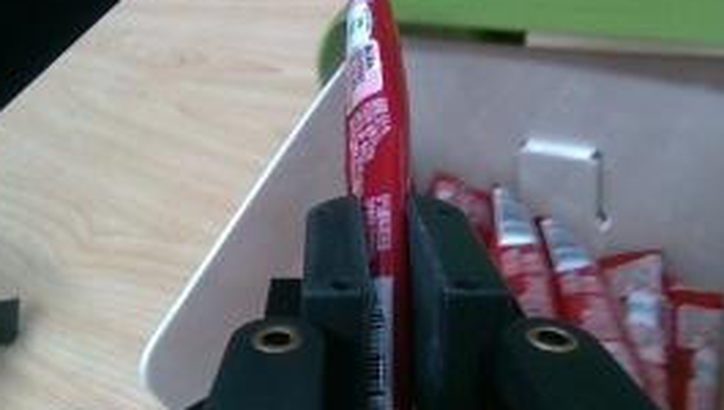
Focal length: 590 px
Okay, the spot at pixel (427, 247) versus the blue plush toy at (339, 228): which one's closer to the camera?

blue plush toy not visible

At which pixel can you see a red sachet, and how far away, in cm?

(375, 99), 12.3 centimeters

